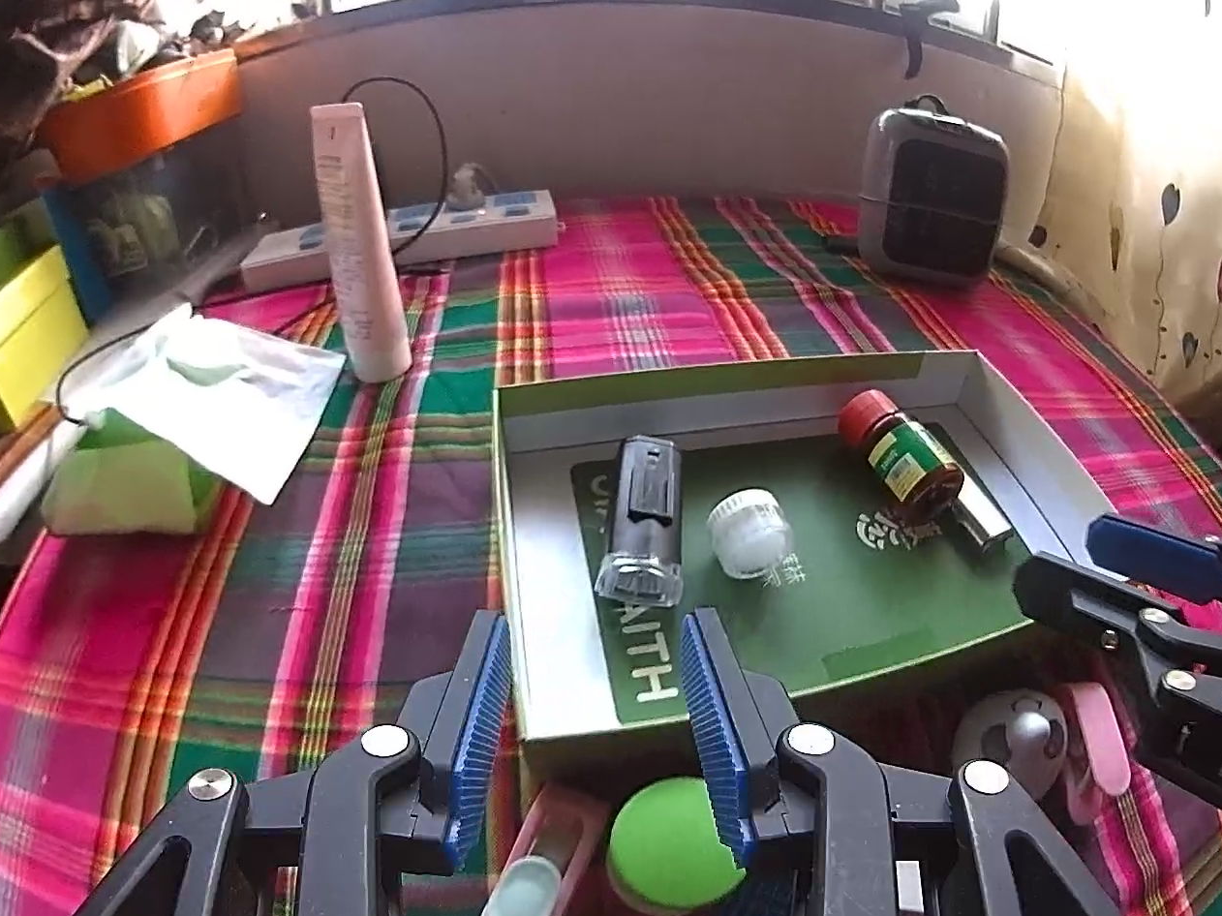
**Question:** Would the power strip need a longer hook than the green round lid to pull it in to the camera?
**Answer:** yes

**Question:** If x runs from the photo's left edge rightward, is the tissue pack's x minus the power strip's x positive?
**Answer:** no

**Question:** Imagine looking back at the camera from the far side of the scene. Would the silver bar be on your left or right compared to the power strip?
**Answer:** left

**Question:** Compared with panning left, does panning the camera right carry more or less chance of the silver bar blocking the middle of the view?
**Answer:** more

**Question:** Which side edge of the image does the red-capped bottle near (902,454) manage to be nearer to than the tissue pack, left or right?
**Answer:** right

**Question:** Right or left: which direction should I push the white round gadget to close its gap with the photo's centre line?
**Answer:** left

